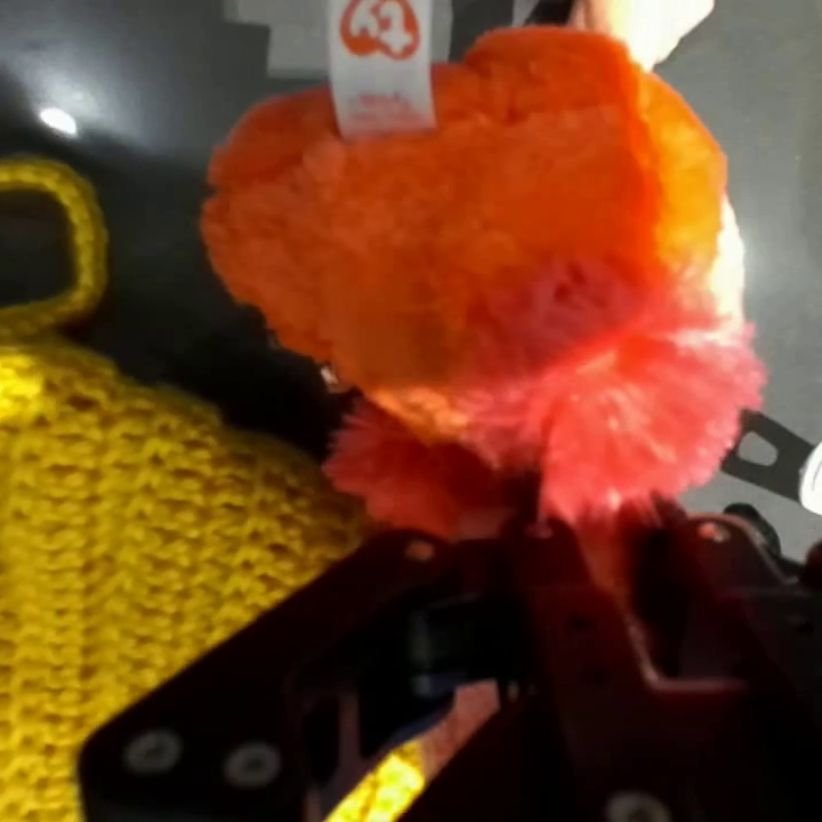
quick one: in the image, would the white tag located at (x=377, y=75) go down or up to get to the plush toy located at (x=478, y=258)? down
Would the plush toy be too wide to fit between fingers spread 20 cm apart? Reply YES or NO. NO
